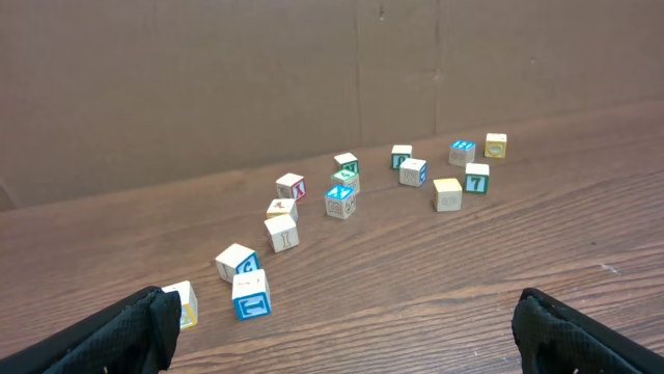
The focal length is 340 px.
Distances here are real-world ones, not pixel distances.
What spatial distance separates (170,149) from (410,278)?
18.86 inches

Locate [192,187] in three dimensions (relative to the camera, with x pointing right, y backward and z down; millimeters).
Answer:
(-240, -573, 0)

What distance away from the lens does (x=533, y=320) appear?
0.264 ft

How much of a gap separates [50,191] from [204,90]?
34.0 centimetres

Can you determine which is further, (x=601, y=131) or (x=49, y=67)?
(x=601, y=131)

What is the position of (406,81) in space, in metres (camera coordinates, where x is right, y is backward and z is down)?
(0.132, -0.611, -0.192)

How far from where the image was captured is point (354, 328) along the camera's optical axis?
0.957 ft

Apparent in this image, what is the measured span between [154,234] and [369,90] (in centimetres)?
41.9

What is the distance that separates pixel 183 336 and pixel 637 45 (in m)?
0.918

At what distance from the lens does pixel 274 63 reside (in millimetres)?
562

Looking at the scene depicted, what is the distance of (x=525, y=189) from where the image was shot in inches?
17.97

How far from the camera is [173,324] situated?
9.3 cm

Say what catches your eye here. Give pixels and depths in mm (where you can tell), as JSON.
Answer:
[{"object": "brown cardboard wall", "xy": [310, 84], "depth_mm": 587}, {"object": "white cube", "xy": [187, 304]}]

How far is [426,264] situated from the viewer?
352 millimetres

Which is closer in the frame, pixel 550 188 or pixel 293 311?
pixel 293 311

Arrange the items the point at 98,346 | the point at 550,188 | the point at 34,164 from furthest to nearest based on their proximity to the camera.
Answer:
the point at 34,164 > the point at 550,188 > the point at 98,346

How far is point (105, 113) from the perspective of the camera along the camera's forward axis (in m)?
0.557

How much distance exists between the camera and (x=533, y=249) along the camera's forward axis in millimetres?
354
